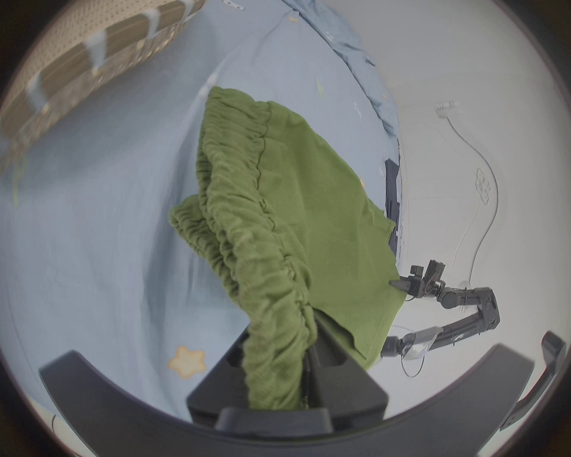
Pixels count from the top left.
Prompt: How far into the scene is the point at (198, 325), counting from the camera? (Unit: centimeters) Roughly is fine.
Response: It's 10 centimeters away.

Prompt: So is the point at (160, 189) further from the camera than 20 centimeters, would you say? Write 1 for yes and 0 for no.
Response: 0

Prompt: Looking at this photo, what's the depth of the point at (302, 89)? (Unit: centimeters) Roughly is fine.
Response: Roughly 19 centimeters.

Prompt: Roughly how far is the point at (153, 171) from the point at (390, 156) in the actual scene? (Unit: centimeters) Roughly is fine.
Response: Close to 89 centimeters.

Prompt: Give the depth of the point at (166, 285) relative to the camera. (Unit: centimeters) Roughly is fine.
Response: Roughly 9 centimeters.

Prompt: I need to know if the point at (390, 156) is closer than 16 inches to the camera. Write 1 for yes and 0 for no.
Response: 0

